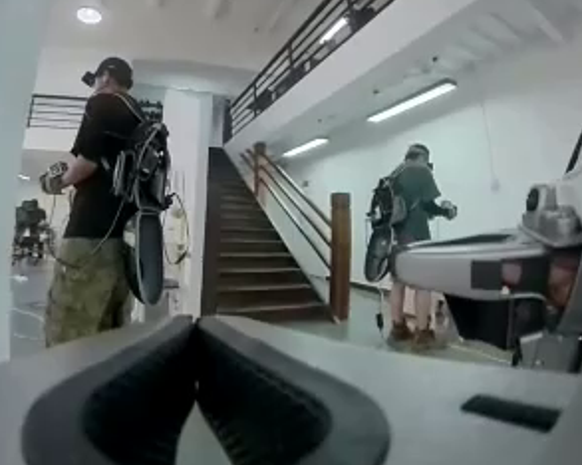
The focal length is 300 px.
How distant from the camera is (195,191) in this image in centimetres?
243.1

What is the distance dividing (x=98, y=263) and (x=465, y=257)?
1282 millimetres

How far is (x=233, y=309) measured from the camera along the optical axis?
9.450ft

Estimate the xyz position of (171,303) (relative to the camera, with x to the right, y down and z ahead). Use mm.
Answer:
(-1120, 728, 2777)

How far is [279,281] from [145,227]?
240.0 cm

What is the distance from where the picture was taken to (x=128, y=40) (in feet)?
17.39

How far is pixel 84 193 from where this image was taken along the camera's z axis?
3.516ft

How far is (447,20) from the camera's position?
1935 millimetres

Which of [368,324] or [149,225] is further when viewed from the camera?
[368,324]

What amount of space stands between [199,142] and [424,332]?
2440 mm

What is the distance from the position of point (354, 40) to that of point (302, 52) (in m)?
1.56

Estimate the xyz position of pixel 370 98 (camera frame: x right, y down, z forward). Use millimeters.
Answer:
(1111, -1693, 3767)

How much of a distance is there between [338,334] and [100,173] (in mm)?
2346

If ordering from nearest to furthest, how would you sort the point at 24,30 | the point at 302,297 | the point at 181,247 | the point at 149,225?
the point at 24,30 → the point at 149,225 → the point at 181,247 → the point at 302,297

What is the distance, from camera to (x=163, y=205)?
54.31 inches

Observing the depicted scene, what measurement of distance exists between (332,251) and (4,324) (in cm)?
298.0

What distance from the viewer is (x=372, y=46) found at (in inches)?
103.77

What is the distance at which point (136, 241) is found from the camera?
1182 mm

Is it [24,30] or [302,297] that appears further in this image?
[302,297]

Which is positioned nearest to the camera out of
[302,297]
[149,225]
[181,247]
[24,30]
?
[24,30]

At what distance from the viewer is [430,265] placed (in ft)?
0.66

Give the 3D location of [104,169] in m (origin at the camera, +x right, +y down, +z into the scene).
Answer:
(-0.779, -0.248, 1.071)
